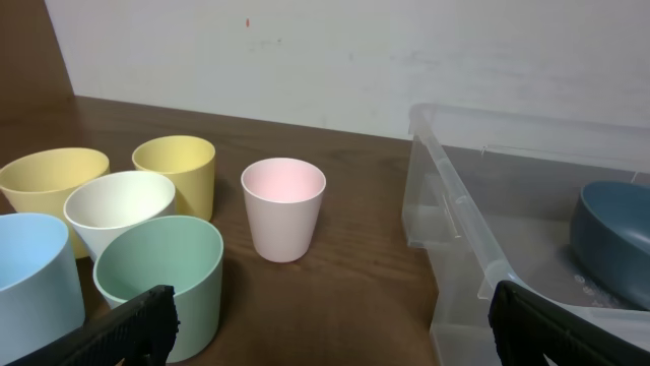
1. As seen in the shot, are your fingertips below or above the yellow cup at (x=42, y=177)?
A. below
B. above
A
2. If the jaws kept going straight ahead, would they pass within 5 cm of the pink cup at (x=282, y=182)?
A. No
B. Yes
A
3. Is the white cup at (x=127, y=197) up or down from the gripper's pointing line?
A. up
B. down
B
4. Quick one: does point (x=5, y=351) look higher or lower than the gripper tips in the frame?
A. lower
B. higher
A
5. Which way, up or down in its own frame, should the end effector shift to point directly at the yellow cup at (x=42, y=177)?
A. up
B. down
B
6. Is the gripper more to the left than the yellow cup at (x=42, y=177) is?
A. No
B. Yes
A
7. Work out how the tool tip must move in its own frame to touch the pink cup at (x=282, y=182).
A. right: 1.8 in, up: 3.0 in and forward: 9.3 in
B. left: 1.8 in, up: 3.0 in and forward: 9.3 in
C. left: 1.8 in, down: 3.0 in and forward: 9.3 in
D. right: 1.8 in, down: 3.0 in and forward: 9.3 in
C
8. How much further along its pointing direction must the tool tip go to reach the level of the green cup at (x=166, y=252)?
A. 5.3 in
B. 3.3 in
A
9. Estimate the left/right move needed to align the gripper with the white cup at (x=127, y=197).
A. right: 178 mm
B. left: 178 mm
B
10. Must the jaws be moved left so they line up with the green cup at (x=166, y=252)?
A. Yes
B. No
A
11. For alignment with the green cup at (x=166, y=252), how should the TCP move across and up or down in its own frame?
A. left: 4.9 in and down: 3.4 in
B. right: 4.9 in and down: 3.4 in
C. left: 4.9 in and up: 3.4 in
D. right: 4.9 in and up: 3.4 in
A
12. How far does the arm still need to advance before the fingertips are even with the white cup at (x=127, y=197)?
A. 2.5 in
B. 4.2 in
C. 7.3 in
C
